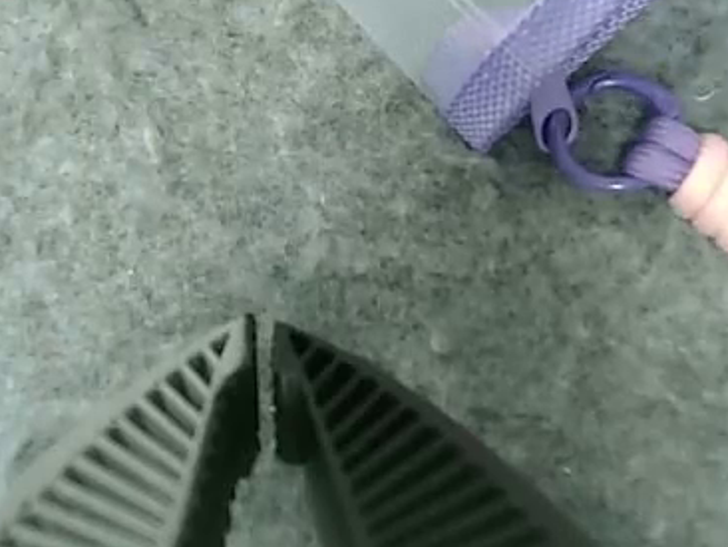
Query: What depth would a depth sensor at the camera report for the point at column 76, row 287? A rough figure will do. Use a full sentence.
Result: Measured from the camera, the point at column 76, row 287 is 154 mm away.
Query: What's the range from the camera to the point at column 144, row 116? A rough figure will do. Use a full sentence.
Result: Relative to the camera, the point at column 144, row 116 sits at a depth of 160 mm.
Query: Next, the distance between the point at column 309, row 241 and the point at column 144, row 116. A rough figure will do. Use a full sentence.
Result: The distance of the point at column 309, row 241 from the point at column 144, row 116 is about 38 mm.
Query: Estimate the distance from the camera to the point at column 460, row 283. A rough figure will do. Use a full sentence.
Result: The point at column 460, row 283 is at a depth of 160 mm.
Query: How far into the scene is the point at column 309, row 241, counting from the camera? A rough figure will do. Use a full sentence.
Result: The scene depth at the point at column 309, row 241 is 159 mm.
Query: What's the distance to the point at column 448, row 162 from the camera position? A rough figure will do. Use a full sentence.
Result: The point at column 448, row 162 appears at a camera distance of 163 mm.
